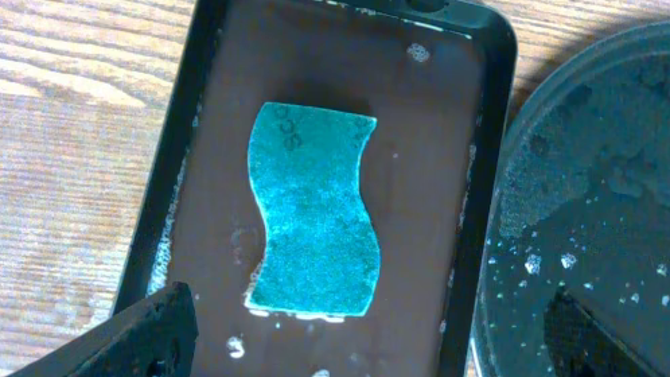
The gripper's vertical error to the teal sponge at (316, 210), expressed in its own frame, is 6.4 cm down.
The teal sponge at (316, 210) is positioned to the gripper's left.
